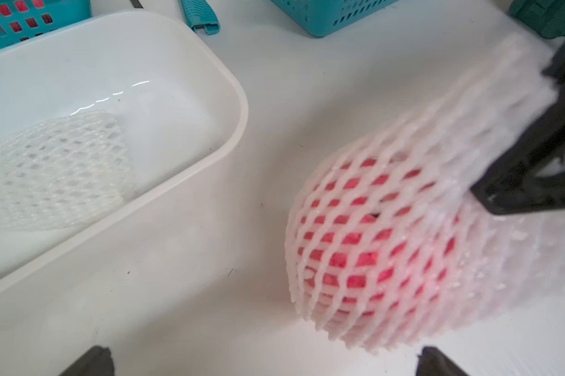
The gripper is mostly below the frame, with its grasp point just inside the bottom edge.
[INFO] the apple at 342,259 left-right relation to gripper: right
[INFO] remaining fingertip advance to the apple at 342,259: 38 millimetres
[INFO] wrist-cam vertical offset from the gripper's centerline to the apple at 342,259: 6 millimetres up
